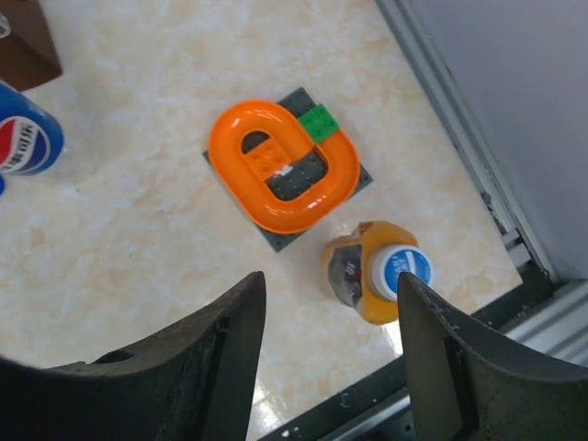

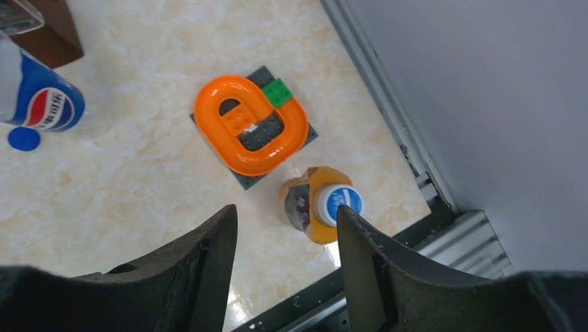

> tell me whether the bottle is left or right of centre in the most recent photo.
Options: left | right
left
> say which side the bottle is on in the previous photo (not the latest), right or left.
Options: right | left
left
